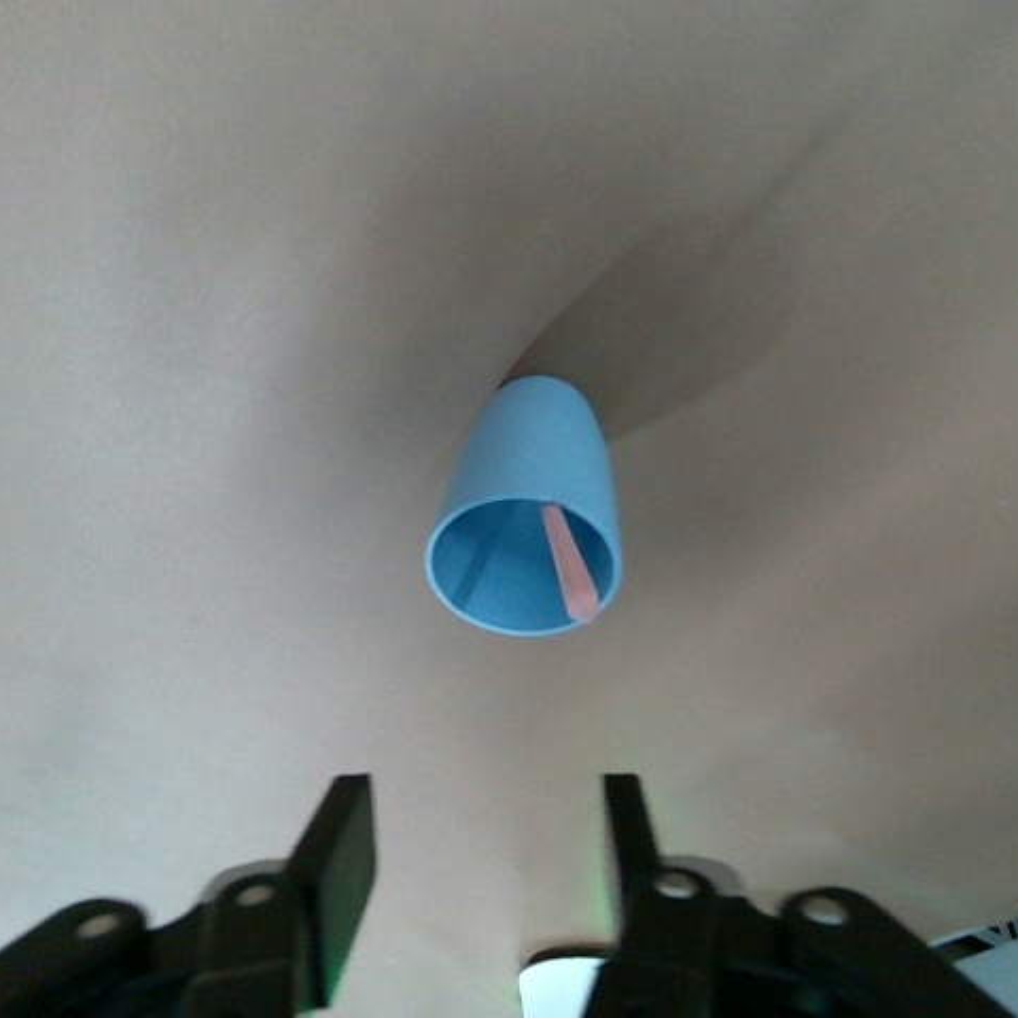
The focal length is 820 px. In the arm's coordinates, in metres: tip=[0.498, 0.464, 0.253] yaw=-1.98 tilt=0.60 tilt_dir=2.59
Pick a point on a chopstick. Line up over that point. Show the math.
Chopstick: at (569, 563)
Going straight down, the gripper lands at: (564, 276)
Error right in the image ≈ 0.009 m
Error up in the image ≈ -0.078 m
Image right, in the arm's axes = (cos(yaw), sin(yaw)) = (cos(-1.98), sin(-1.98)) = (-0.398, -0.917)
Image up, in the arm's axes = (-sin(yaw), cos(yaw)) = (0.917, -0.398)
Move = error right × image right + error up × image up = 0.009 × (-0.398, -0.917) + (-0.078) × (0.917, -0.398) = (-0.075, 0.023) m
Goal = tip + move = (0.498, 0.464) + (-0.075, 0.023) = (0.423, 0.487) m
Length of the move = √((-0.075)² + 0.023²) = 0.078 m
Already lined up (within 0.02 m)? 0.078 ≥ 0.02, so no
